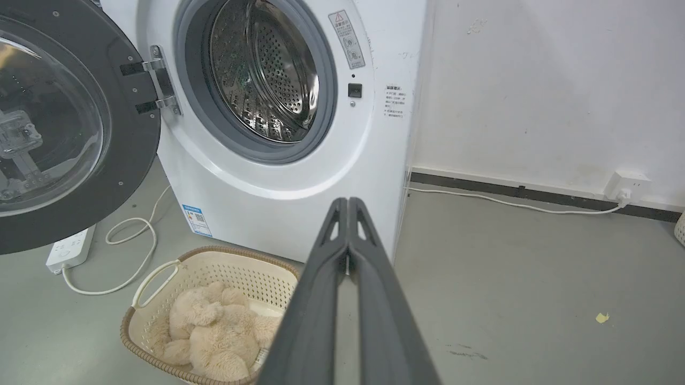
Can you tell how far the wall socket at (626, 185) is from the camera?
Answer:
30.9 inches.
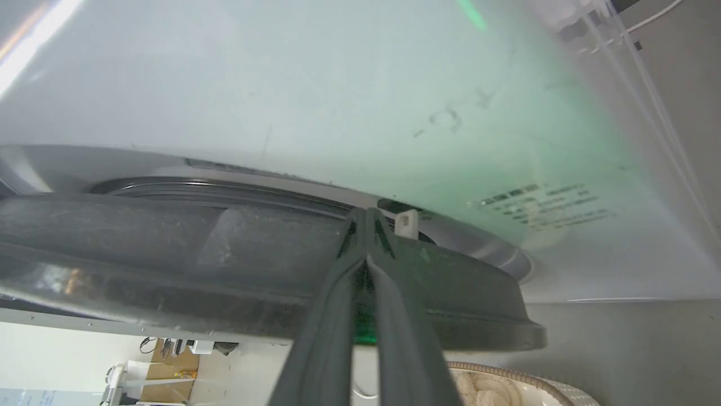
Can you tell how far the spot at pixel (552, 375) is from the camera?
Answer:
17.5 inches.
